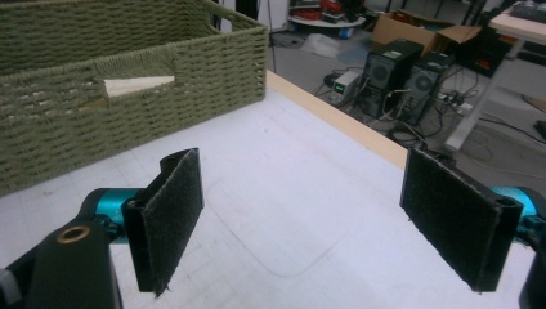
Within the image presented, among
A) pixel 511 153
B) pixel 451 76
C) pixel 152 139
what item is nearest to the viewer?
pixel 152 139

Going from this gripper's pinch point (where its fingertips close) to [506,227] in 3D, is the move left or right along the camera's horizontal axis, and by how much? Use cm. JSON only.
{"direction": "right", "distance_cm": 4.4}

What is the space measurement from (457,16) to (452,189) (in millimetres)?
3148

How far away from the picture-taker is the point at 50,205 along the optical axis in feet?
0.957

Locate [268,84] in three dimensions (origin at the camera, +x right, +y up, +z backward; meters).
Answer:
(-0.009, 0.142, -0.569)

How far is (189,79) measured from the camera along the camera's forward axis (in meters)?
0.371

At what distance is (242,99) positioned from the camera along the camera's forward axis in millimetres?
450

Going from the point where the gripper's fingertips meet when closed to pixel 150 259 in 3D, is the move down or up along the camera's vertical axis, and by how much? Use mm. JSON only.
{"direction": "down", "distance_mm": 18}

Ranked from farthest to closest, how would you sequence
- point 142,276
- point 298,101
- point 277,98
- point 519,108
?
point 519,108 → point 298,101 → point 277,98 → point 142,276

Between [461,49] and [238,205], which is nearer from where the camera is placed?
[238,205]

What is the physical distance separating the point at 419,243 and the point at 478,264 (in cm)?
25.3

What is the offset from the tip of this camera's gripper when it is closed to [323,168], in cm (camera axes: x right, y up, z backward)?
(5.8, -1.2, -25.3)

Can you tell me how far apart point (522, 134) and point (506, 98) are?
501 mm

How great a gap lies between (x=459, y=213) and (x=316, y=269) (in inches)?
8.21

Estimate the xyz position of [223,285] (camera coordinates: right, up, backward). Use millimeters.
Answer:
(-43, -115, -243)

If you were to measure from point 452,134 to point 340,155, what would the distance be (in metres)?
1.427

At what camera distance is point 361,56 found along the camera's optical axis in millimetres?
2474

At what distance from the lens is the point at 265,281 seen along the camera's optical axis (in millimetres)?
249

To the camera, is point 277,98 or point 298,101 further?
point 298,101

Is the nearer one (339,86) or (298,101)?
(298,101)

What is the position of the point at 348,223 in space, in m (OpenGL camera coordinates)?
(0.082, -0.075, -0.303)

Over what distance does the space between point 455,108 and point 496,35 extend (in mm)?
848

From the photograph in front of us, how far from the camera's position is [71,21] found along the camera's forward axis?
0.456m

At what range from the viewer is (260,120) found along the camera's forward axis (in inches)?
17.24

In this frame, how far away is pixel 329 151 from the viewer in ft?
1.286

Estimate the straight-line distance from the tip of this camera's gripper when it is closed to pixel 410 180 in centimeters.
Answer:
4.2

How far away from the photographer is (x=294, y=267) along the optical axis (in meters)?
0.261
